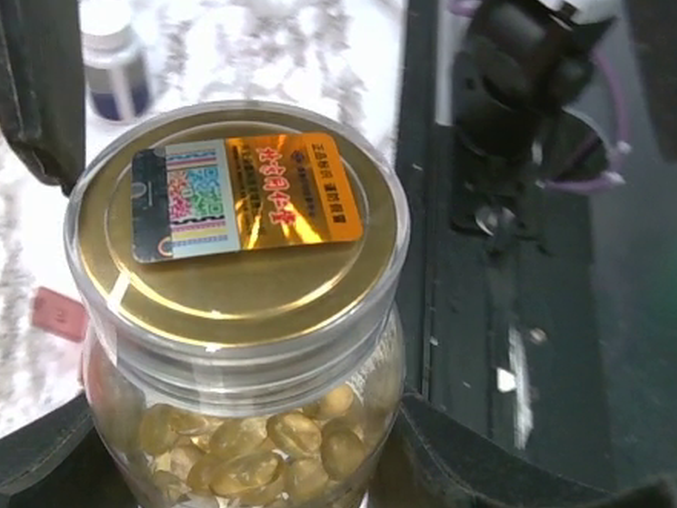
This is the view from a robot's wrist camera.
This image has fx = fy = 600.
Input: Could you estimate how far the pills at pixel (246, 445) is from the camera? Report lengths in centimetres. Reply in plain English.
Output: The camera depth at the pills at pixel (246, 445) is 7.9 cm.
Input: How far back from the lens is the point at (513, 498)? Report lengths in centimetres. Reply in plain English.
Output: The camera's distance to the point at (513, 498) comes out to 6.7 cm.
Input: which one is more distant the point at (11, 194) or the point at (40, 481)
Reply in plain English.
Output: Of the two, the point at (11, 194) and the point at (40, 481), the farther is the point at (11, 194).
